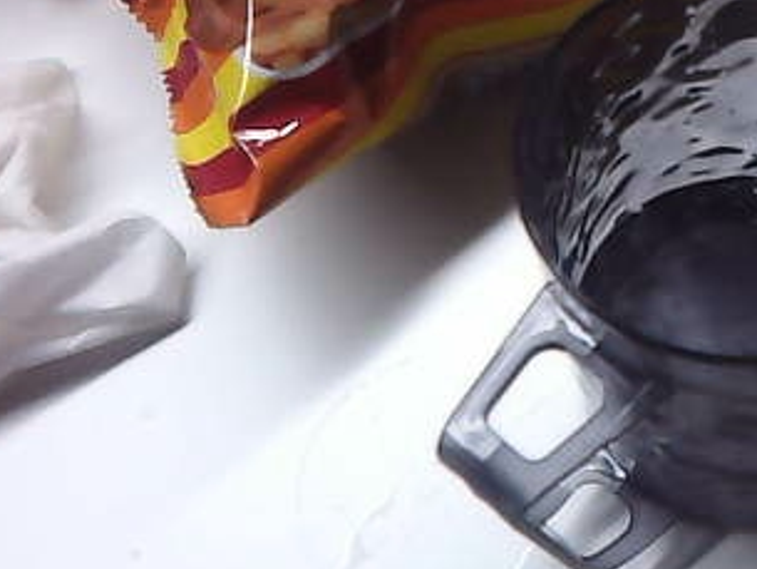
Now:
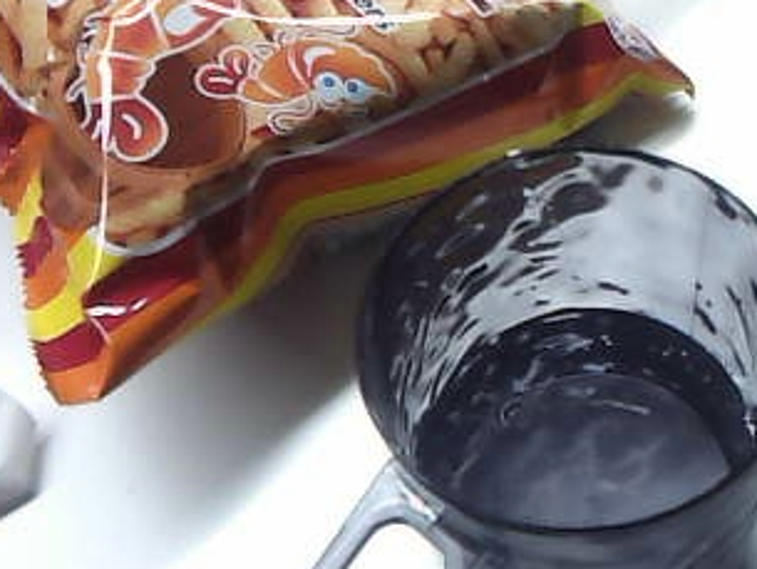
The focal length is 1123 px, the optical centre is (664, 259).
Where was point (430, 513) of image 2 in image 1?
[589, 339]
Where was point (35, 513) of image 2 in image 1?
[190, 338]
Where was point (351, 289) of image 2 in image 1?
[491, 130]
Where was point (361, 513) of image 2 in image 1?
[518, 336]
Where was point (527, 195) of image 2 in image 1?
[689, 12]
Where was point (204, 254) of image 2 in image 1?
[350, 81]
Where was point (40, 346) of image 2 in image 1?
[190, 170]
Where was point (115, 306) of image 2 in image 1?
[263, 130]
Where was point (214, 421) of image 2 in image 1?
[358, 257]
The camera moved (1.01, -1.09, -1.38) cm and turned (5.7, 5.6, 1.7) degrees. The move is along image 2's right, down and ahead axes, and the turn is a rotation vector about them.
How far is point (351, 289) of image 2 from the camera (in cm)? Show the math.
In image 1: (491, 130)
Lens distortion: small
With the camera's turn undone = (491, 130) rotated by (-5.7, -5.6, -1.7) degrees = (376, 248)
Parallax in y = 248 - 289 = -41 px
Pixels from centre = 248 - 259 = -11 px
Depth = (focal length × move down - pixels from centre × move ahead) / parallax = (1123 × (-1.09) - (-11) × (-1.38)) / (-41) = (-1224.07 - 15.18) / (-41) = -1239.25 / (-41) = 30.2 cm
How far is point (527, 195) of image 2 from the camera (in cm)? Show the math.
In image 1: (689, 12)
Lens distortion: small
With the camera's turn undone = (689, 12) rotated by (-5.7, -5.6, -1.7) degrees = (574, 128)
Parallax in y = 128 - 195 = -67 px
Pixels from centre = 128 - 259 = -131 px
Depth = (focal length × move down - pixels from centre × move ahead) / parallax = (1123 × (-1.09) - (-131) × (-1.38)) / (-67) = (-1224.07 - 180.78) / (-67) = -1404.85 / (-67) = 21.0 cm
